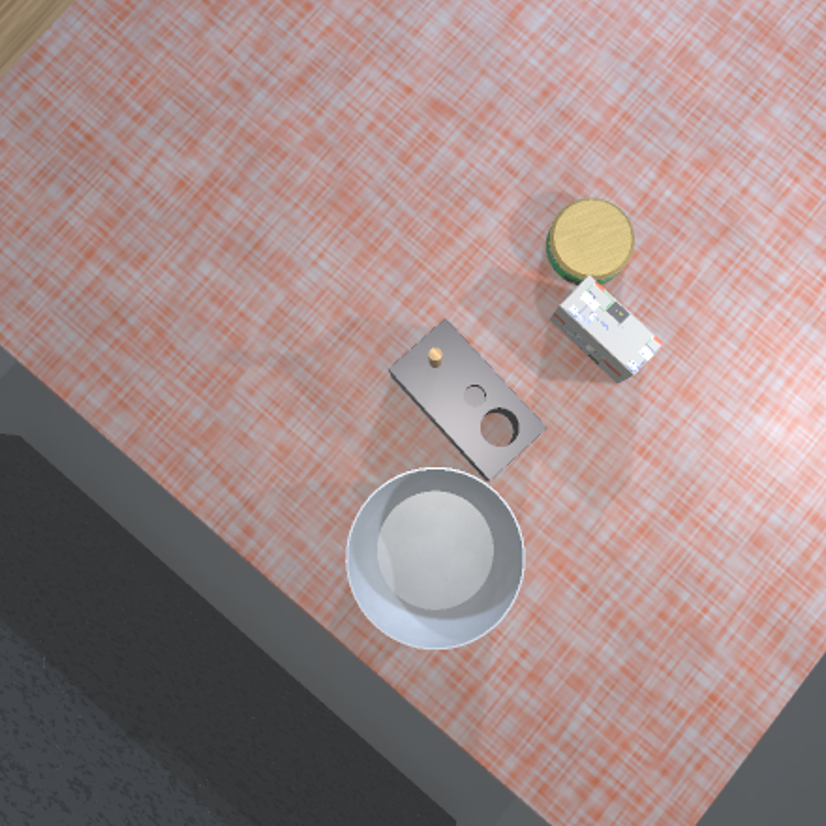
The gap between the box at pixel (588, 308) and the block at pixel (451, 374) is 8.6 cm.
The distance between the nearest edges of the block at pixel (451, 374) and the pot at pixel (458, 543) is 0.6 cm.
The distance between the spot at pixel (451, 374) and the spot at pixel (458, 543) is 17.1 cm.
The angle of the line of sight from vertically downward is 5 deg.
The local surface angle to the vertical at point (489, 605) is 16 deg.
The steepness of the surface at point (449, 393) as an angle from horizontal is 0 deg.
